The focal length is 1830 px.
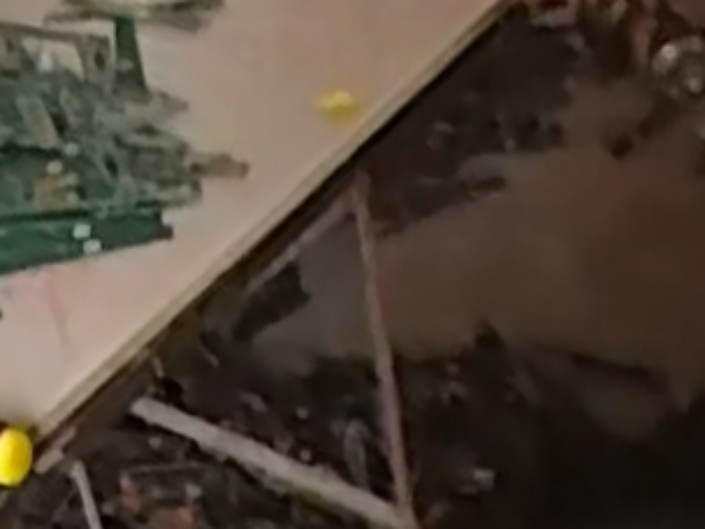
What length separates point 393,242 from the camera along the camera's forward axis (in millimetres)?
1368

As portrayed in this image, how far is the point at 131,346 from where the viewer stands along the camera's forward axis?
0.699m

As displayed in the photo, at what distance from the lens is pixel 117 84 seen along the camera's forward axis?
0.860 metres

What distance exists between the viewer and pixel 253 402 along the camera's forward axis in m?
1.220

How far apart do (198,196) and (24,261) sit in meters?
0.078

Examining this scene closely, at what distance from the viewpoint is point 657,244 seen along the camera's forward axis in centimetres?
139.2

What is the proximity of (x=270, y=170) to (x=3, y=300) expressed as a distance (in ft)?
0.494

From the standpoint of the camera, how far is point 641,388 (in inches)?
50.00

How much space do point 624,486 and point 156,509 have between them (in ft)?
0.983

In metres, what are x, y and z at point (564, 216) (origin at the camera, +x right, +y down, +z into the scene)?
(0.150, -0.033, 1.346)

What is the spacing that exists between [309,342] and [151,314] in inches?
25.58

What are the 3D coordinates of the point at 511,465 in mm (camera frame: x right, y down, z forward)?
(101, 129, 1193)

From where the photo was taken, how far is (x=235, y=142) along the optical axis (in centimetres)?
82.6

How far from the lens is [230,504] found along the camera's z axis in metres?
1.188

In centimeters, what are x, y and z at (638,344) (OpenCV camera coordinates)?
(19.2, 5.5, 127.8)

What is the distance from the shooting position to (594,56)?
1.462m

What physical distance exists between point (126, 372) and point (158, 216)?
8.7cm

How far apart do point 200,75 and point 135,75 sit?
31 millimetres
